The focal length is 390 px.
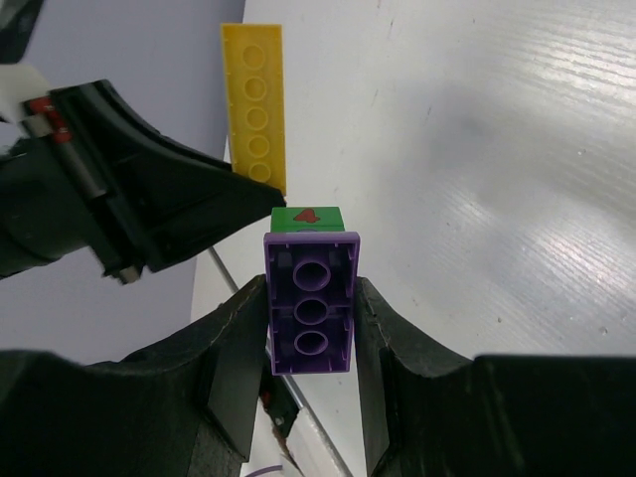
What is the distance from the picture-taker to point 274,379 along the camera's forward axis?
21.62 inches

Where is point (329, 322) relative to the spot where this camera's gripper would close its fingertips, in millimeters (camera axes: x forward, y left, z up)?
(0, -7, -14)

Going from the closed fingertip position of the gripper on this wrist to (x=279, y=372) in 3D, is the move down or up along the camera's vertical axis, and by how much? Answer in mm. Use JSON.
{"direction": "down", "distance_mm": 35}

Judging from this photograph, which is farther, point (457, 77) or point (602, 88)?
point (457, 77)

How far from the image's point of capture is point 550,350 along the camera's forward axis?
23.9 cm

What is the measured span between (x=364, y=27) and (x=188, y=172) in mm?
228

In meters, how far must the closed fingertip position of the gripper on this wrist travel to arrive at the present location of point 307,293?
0.009

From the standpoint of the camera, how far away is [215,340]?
3.31 inches

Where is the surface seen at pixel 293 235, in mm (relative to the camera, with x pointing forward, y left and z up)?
(133, 11, 0)

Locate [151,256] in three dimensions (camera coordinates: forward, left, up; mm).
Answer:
(208, 93, -11)

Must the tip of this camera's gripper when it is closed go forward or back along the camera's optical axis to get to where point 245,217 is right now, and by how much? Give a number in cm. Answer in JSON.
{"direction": "forward", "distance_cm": 7.9}

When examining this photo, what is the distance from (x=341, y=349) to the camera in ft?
0.505

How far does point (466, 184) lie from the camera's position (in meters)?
0.275

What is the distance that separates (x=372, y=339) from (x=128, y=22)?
0.591 metres

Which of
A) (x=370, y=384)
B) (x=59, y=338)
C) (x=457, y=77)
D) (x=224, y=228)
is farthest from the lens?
(x=59, y=338)

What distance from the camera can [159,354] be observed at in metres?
0.074

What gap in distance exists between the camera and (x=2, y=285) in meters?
0.616

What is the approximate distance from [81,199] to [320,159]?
268 mm

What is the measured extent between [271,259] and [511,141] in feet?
0.615

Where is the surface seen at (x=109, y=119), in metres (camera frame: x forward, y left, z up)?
(0.183, 0.102, 0.055)

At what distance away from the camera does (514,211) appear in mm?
248

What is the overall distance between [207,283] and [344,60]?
1.741ft

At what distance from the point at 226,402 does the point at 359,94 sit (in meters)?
0.323

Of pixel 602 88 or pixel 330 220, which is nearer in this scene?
pixel 330 220

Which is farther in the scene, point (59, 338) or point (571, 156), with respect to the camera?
point (59, 338)

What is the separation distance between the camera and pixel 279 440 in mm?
577

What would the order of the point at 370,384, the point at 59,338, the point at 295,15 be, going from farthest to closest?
the point at 59,338, the point at 295,15, the point at 370,384
